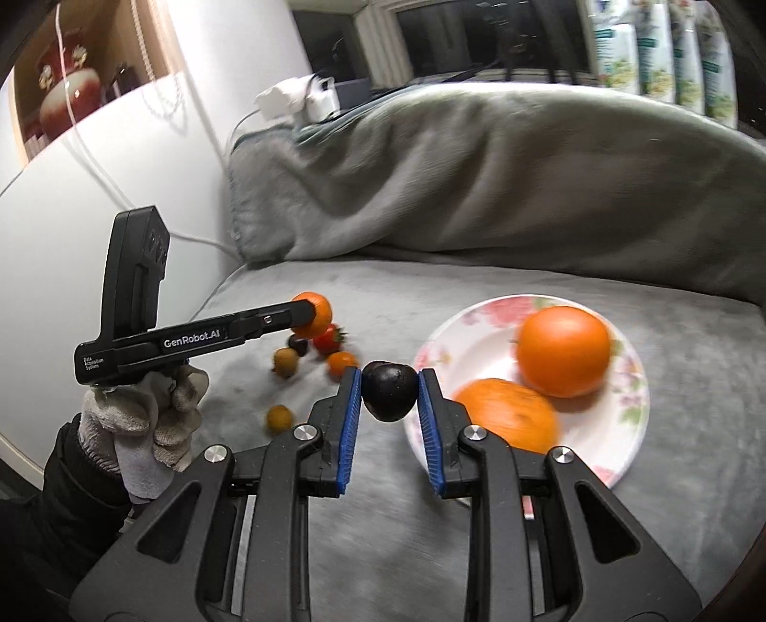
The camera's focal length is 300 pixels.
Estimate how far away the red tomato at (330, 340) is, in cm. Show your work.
Actual size: about 3.1 cm
Edge pixels: (318, 350), (342, 331)
Size in the image = sqrt((342 - 318)^2 + (350 - 331)^2) = 31 px
Distance = focal length * actual size / size in the image = 300 * 3.1 / 31 = 30.0 cm
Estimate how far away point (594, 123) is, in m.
0.170
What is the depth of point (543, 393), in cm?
17.7
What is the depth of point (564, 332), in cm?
16.3
